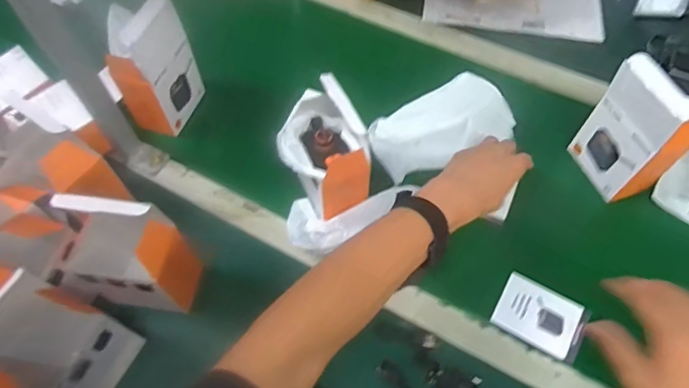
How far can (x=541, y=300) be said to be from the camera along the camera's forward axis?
0.560m

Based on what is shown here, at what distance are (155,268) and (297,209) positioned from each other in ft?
0.646

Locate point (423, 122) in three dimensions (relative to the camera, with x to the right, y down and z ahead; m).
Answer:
(0.107, -0.097, 0.638)

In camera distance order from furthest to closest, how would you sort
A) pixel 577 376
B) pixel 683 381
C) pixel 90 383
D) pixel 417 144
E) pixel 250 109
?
pixel 250 109
pixel 417 144
pixel 577 376
pixel 90 383
pixel 683 381

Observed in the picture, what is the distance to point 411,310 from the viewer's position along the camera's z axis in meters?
0.542

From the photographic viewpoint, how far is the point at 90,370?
0.436 m

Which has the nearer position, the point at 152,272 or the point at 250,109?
the point at 152,272

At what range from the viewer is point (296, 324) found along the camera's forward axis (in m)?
0.347

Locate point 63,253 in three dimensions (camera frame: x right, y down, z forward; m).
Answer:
(-0.281, 0.059, 0.457)

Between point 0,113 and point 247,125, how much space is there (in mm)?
429

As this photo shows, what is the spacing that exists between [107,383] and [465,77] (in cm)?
56.6

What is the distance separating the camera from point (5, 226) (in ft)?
1.466

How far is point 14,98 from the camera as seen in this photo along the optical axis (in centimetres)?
59.6

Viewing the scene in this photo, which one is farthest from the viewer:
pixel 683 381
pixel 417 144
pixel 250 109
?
pixel 250 109

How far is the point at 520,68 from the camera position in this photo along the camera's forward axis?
75.9 centimetres

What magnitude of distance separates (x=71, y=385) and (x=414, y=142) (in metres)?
0.474

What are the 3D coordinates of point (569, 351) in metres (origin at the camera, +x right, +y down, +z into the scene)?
(0.257, 0.180, 0.533)

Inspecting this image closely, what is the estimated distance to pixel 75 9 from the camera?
821mm

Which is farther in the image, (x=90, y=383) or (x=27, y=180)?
(x=27, y=180)

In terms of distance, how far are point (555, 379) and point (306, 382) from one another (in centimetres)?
31.1

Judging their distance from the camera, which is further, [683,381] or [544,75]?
[544,75]

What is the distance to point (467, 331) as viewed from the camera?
534 millimetres

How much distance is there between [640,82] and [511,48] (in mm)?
301
